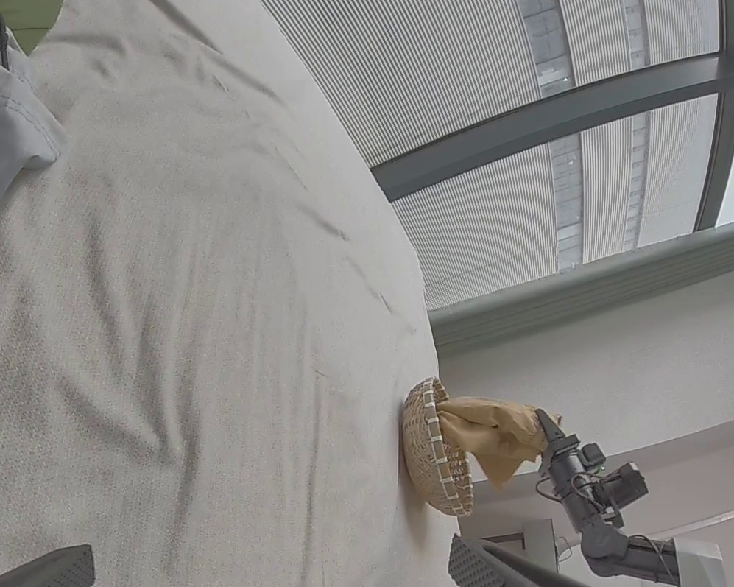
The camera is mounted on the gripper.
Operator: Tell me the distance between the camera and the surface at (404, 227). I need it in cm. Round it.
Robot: 167 cm
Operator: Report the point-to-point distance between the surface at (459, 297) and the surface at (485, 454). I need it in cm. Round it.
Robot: 143 cm
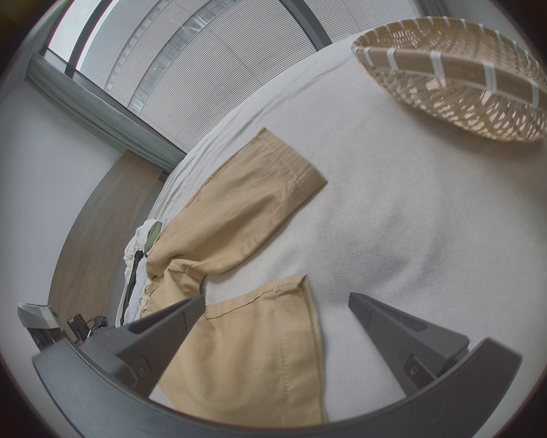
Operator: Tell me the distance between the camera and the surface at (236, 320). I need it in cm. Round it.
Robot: 12 cm
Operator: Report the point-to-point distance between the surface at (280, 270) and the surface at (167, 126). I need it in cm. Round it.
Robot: 148 cm
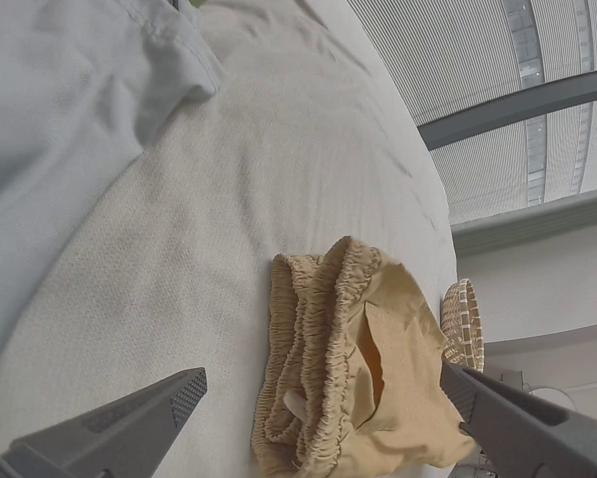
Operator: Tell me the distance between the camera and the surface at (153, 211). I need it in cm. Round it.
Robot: 12 cm
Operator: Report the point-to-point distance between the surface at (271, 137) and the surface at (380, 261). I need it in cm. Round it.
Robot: 14 cm
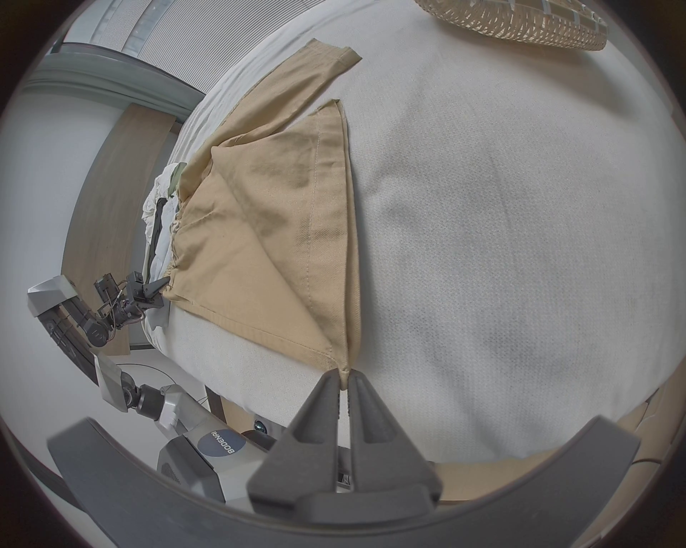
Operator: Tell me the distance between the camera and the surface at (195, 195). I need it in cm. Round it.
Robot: 25 cm
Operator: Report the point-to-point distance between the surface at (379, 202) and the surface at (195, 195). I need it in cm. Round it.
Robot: 31 cm
